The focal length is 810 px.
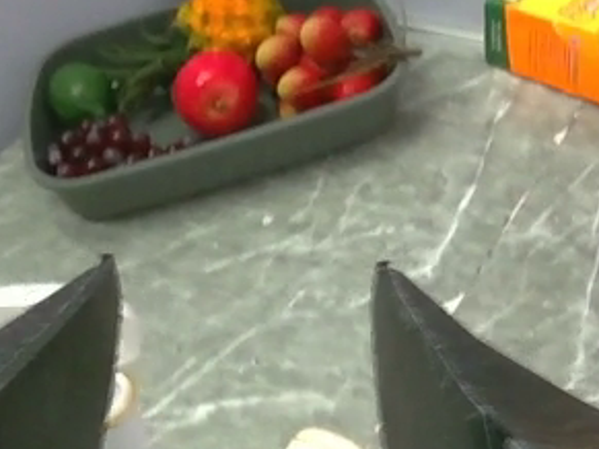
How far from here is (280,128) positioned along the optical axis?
66.6cm

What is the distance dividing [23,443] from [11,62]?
32.60 inches

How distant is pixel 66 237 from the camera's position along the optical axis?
0.715 meters

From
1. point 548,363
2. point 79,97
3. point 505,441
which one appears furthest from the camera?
point 79,97

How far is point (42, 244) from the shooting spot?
71.5 centimetres

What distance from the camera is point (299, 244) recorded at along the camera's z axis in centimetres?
65.3

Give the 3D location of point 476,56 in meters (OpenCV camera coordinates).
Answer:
(0.171, -0.162, 0.782)

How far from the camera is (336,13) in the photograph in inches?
30.70

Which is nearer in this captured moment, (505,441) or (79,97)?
(505,441)

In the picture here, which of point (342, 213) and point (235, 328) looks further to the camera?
point (342, 213)

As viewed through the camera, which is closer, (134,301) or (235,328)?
(235,328)

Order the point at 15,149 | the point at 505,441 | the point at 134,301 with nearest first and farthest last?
the point at 505,441, the point at 134,301, the point at 15,149

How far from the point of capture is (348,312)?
0.595m

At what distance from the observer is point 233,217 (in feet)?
2.263

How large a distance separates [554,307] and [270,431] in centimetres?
21.1

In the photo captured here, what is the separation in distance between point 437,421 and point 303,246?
559mm

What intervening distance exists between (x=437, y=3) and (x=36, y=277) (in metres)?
0.480

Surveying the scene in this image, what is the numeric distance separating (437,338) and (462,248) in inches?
20.49

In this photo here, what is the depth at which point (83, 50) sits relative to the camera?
82.8cm

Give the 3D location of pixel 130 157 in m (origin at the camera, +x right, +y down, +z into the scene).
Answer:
(-0.149, -0.059, 0.705)

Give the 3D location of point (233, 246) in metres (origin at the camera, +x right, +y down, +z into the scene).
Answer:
(-0.054, 0.017, 0.665)

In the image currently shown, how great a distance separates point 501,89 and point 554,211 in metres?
0.159

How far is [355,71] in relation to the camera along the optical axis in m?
0.701
